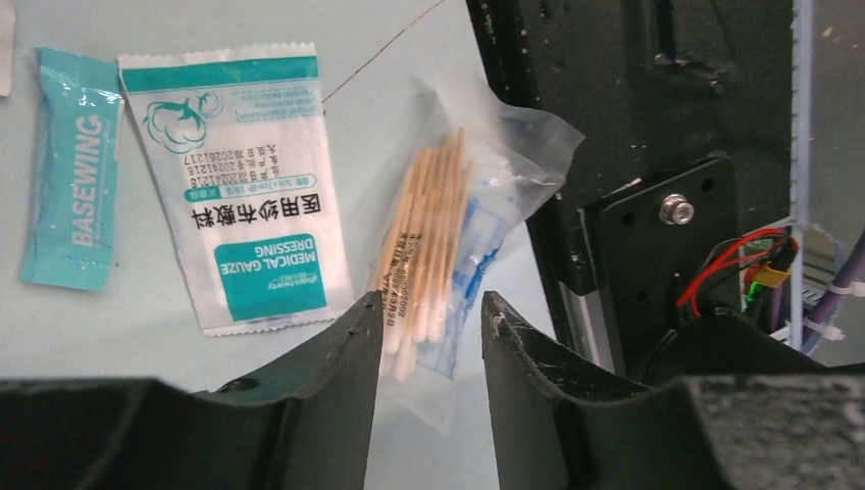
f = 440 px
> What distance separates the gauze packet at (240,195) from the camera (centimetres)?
Roughly 15.3 centimetres.
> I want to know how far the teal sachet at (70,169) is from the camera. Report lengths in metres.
The teal sachet at (70,169) sits about 0.138 metres away.
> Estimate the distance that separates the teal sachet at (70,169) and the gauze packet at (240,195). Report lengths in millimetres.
About 50 millimetres apart.
